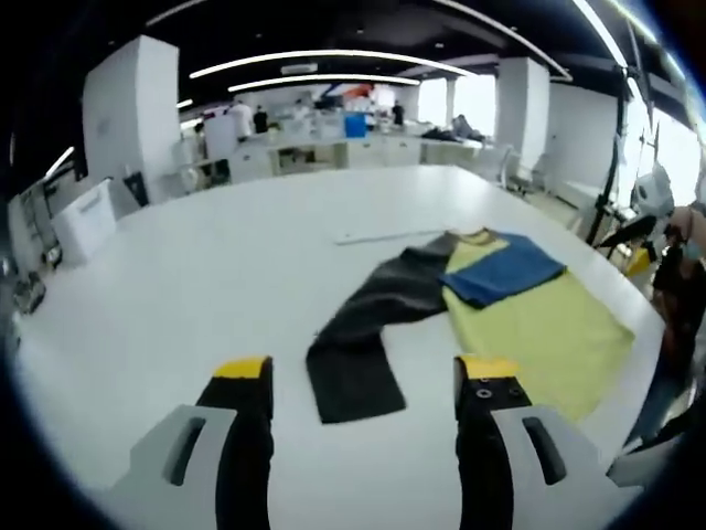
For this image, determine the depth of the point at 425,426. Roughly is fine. Looks like 0.18 m.
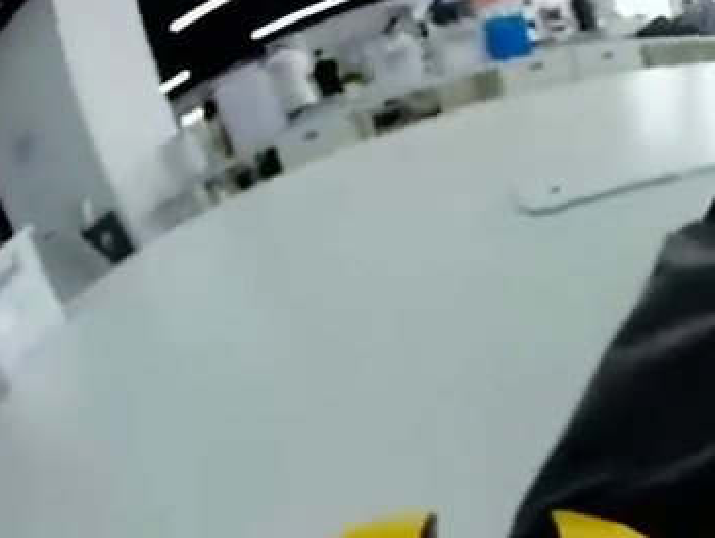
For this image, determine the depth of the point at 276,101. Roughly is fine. Looks like 2.15 m.
